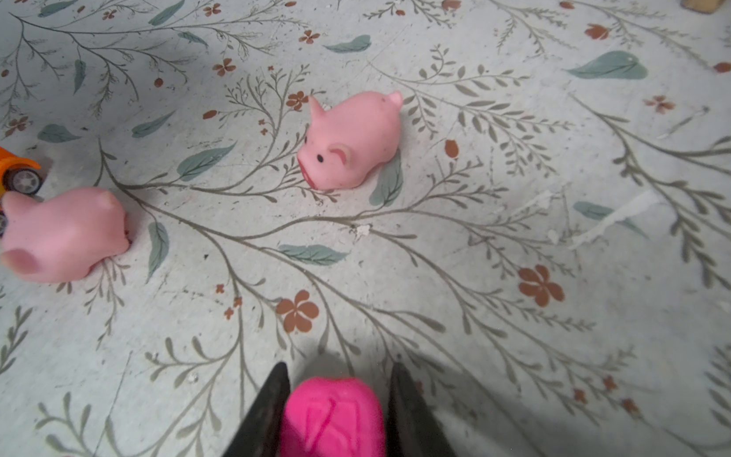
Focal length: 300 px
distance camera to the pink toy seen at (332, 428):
72mm.
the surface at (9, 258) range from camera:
97mm.
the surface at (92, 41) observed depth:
189mm.
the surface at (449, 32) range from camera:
167mm.
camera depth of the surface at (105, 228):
111mm.
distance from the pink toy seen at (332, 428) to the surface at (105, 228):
113mm.
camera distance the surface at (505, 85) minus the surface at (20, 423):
48mm.
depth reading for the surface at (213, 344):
109mm.
